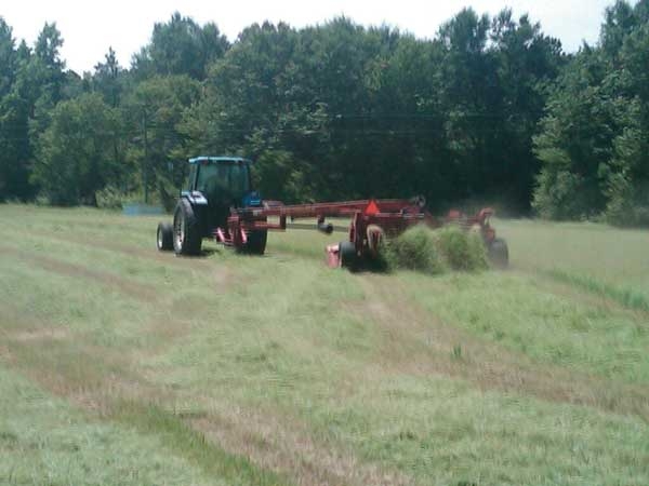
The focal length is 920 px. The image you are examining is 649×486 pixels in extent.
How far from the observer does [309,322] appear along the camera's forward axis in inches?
420

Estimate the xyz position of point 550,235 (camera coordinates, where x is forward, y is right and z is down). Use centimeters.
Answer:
(2708, 663, -21)

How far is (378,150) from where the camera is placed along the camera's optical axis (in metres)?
53.3

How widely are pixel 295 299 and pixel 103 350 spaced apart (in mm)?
3821

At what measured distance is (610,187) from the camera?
44.6m

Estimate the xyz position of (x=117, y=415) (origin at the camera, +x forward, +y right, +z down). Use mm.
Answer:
(6574, -1477, 1231)

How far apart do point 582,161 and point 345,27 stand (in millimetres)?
18979

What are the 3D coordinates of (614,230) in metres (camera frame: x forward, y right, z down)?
(36.81, 11.60, -0.50)

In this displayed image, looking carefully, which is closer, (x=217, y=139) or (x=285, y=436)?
(x=285, y=436)

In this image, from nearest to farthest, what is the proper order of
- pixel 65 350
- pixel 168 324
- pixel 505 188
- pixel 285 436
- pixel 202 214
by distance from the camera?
pixel 285 436 → pixel 65 350 → pixel 168 324 → pixel 202 214 → pixel 505 188

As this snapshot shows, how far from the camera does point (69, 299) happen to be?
12.2 m

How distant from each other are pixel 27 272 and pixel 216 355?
7660 mm

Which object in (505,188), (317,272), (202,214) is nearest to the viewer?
(317,272)

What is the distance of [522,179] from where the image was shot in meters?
53.3

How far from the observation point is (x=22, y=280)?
14141 mm

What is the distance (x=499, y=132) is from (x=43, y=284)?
43073 mm

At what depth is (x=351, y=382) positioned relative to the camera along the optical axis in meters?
7.68

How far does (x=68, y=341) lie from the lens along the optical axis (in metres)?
9.48

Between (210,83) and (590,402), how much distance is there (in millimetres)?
51847

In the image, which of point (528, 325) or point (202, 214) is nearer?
point (528, 325)

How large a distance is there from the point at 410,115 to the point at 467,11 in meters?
8.11

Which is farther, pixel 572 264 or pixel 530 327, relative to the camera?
pixel 572 264

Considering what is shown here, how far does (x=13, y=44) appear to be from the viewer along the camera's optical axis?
7888 cm
